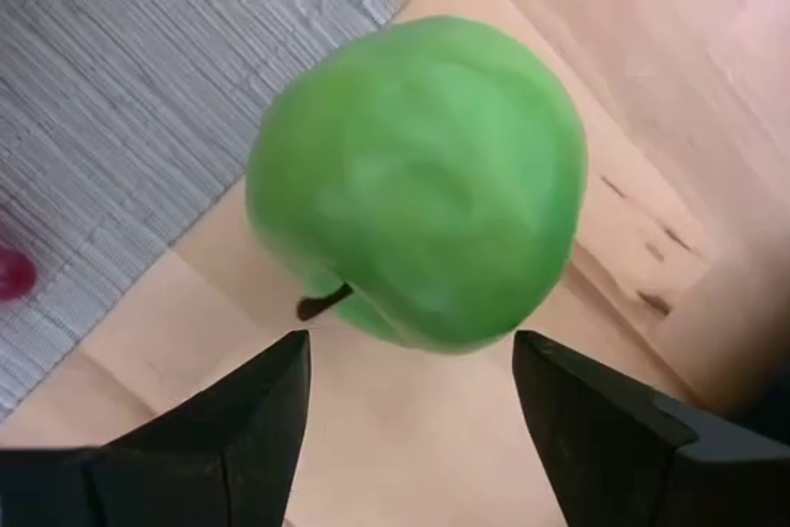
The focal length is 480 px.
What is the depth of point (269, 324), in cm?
16.2
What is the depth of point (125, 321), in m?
0.156
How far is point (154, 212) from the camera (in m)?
0.153
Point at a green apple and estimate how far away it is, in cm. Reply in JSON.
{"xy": [417, 163], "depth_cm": 9.4}
